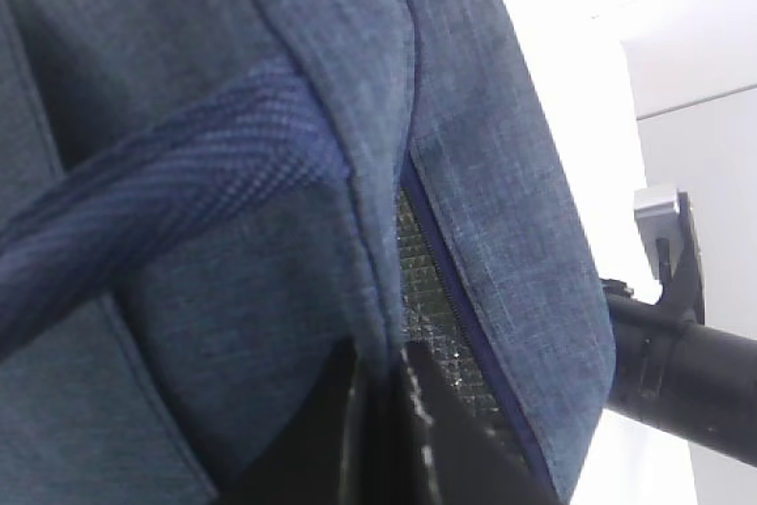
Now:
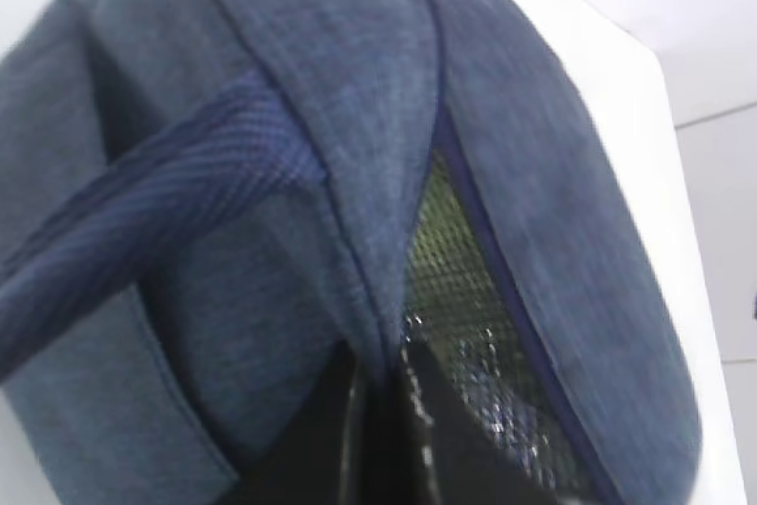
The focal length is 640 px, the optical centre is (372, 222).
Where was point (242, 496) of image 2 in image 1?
on the gripper
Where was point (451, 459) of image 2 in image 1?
on the gripper
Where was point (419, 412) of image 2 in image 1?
on the gripper
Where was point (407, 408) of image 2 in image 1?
on the gripper
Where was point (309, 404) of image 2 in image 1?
on the gripper
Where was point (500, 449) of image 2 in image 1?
on the gripper
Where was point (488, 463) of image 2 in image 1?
on the gripper
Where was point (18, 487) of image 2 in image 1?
out of view
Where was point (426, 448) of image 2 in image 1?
on the gripper
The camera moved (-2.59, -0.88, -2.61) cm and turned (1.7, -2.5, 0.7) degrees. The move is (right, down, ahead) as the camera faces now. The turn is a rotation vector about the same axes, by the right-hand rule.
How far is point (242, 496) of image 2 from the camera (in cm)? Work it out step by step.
In image 1: it moves with the camera, so can't triangulate
Estimated depth ≈ 7.0 cm
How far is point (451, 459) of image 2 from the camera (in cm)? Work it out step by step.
In image 1: it moves with the camera, so can't triangulate
Estimated depth ≈ 7.8 cm
